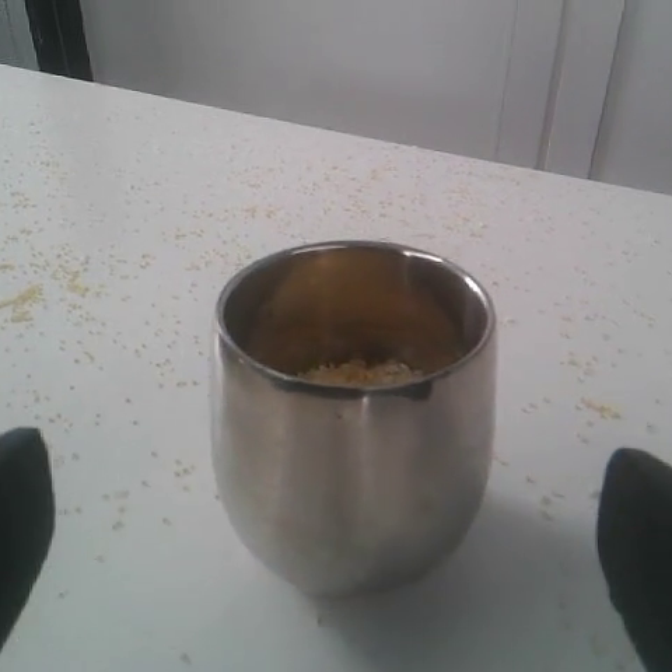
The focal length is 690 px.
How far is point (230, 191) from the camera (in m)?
0.43
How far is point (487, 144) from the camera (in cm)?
94.2
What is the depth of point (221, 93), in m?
1.13
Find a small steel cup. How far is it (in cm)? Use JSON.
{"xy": [350, 486], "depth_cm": 15.2}
